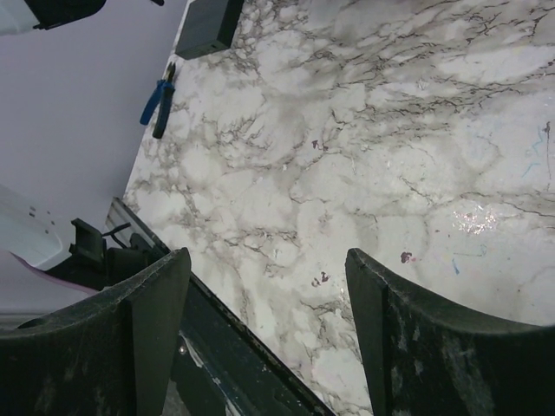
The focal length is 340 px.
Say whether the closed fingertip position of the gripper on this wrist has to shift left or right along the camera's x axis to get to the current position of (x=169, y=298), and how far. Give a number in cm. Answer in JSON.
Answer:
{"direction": "left", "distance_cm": 3.4}

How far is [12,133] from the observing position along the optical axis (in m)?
0.637

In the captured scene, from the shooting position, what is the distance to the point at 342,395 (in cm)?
27.0

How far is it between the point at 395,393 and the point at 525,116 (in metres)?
0.213

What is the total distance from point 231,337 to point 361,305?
29.8cm

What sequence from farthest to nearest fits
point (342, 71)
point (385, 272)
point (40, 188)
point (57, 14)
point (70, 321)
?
point (40, 188), point (342, 71), point (57, 14), point (385, 272), point (70, 321)

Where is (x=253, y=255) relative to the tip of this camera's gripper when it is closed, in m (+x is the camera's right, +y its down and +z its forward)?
(-0.024, 0.031, 0.237)

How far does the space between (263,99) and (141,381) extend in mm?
389

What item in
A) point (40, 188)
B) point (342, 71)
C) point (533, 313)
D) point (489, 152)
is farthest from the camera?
point (40, 188)

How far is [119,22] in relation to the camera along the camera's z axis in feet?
2.252

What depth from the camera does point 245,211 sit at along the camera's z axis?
412 millimetres

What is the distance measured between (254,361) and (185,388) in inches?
5.39

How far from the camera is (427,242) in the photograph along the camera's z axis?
0.246 metres

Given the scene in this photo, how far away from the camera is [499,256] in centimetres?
21.2

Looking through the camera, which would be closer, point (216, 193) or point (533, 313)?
point (533, 313)

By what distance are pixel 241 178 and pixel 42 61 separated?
505 mm

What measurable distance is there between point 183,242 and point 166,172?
0.528 ft

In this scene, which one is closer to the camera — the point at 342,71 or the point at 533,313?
the point at 533,313

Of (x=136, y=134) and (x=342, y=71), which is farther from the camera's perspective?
(x=136, y=134)

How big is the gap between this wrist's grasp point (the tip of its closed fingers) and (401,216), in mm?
155

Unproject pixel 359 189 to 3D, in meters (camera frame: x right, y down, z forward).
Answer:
(0.070, -0.019, 0.299)

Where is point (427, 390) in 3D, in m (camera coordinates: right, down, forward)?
(0.030, 0.036, 0.068)

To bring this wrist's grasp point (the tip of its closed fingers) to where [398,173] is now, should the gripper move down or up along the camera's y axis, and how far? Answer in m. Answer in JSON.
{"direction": "up", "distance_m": 0.049}

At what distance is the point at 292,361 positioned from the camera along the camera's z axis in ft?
1.029

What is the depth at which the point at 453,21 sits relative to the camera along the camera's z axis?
0.266 meters

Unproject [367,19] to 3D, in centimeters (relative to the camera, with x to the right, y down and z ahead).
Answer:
(8.6, -18.9, 33.3)

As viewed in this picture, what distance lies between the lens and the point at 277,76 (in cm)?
42.3
